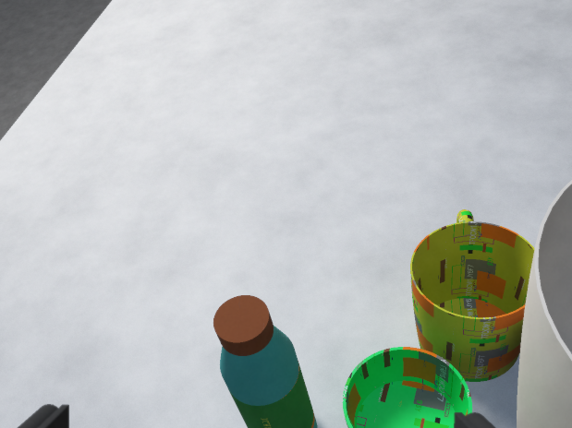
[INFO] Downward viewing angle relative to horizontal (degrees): 44 degrees
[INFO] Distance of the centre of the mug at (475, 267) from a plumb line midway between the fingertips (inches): 8.2 inches
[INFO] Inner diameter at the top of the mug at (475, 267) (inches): 3.0 inches
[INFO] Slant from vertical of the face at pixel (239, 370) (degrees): 19 degrees
